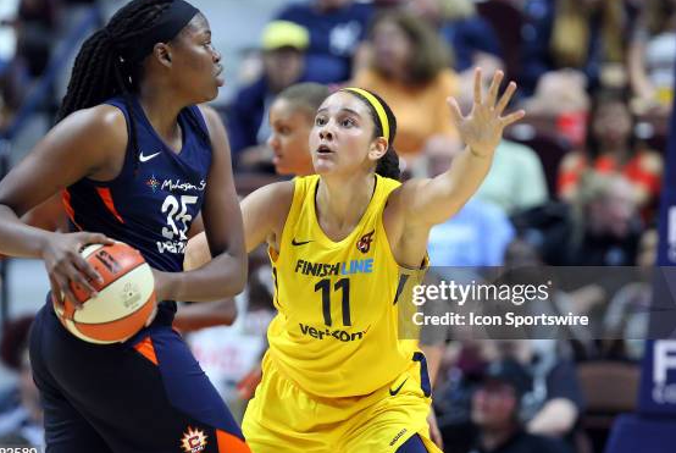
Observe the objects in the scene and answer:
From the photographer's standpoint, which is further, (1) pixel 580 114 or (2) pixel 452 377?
(1) pixel 580 114

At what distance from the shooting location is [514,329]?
10213 mm

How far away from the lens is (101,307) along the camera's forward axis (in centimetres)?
735

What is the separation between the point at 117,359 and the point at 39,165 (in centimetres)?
57

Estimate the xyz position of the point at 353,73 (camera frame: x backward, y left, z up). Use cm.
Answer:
(-1901, -10, 102)

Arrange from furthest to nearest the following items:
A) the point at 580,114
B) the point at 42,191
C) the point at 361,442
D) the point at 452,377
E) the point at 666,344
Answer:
the point at 580,114
the point at 452,377
the point at 666,344
the point at 361,442
the point at 42,191

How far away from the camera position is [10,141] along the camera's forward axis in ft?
61.9

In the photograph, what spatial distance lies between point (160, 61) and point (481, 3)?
1306 cm

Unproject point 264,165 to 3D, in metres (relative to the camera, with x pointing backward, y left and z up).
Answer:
(-17.37, 0.45, 0.37)

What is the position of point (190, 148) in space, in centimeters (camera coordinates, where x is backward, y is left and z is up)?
(-822, 42, 22)

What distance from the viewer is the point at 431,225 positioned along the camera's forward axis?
30.0ft

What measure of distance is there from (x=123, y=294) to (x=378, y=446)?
1.94 meters

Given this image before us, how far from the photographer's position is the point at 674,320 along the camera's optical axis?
35.7ft

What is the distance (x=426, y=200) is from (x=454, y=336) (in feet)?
6.12

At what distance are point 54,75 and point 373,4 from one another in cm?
246

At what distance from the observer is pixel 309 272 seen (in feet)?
30.6

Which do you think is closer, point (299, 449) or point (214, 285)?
point (214, 285)

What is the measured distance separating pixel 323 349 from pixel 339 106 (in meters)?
0.80

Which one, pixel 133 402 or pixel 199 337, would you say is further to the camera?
pixel 199 337

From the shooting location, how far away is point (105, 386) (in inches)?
305

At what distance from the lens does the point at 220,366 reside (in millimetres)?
15391

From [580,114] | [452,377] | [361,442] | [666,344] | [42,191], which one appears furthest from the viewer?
[580,114]

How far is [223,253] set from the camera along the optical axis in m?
8.30
